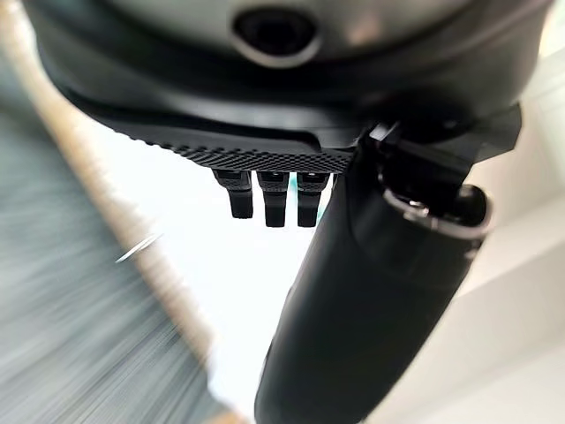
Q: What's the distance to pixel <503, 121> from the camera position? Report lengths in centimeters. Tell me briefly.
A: From where the picture was taken, pixel <503, 121> is about 5.5 centimeters away.
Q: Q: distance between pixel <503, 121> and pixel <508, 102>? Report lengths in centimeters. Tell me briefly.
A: As the crow flies, pixel <503, 121> to pixel <508, 102> is 0.4 centimeters.
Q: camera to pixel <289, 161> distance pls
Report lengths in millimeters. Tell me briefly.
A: The distance between the lens and pixel <289, 161> is 85 millimeters.
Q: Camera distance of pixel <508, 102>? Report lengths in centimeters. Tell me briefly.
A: From the lens, pixel <508, 102> is about 5.2 centimeters away.
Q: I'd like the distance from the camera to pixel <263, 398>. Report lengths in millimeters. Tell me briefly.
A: From the lens, pixel <263, 398> is about 93 millimeters away.
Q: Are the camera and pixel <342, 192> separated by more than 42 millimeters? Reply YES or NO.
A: YES
